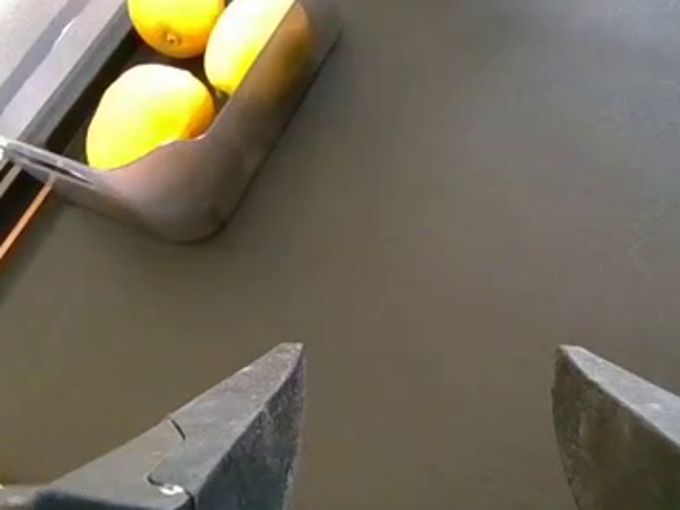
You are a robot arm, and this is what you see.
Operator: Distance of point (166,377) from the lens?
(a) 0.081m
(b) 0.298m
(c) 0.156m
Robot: (b) 0.298m
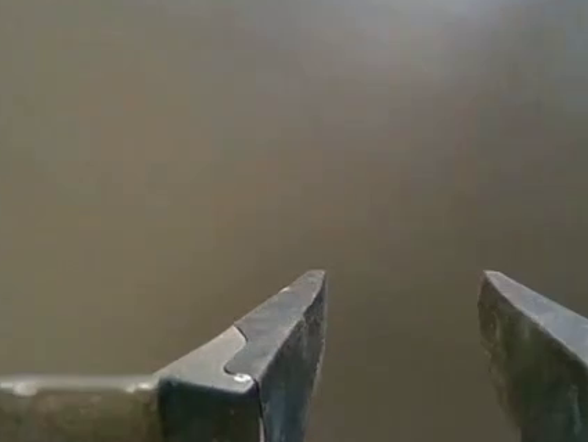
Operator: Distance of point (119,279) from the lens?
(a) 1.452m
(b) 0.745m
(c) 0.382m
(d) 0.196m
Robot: (d) 0.196m
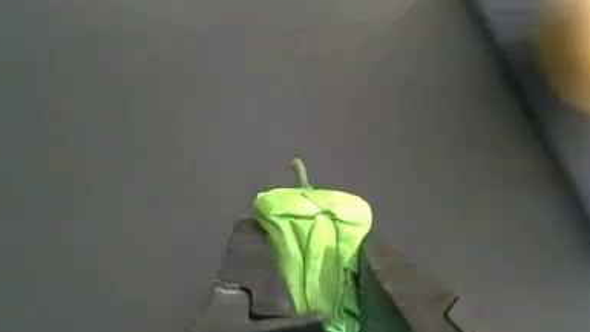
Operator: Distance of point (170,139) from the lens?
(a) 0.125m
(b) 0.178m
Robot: (b) 0.178m
